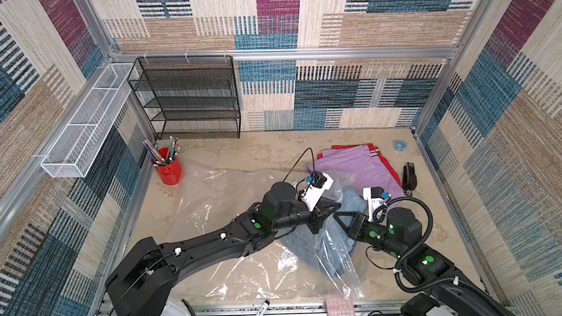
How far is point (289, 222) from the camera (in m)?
0.648
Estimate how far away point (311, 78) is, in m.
1.071
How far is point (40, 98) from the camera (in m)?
0.672
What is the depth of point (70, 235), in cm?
77.0
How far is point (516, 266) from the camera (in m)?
0.772
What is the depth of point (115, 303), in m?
0.445
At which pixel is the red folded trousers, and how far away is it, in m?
(372, 149), 1.105 m
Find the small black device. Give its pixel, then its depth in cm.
(408, 184), 100.1 cm
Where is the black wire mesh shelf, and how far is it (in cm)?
(187, 96), 111.8 cm
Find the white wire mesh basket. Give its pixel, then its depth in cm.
(75, 149), 72.5 cm
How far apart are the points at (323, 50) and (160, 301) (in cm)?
87.8
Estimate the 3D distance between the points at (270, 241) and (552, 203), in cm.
67.8
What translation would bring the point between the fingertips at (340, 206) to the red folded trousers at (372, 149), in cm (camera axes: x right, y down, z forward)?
21.8, -16.6, 37.6
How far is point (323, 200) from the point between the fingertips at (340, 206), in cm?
6.3
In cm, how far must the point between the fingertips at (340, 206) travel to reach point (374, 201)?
8.7
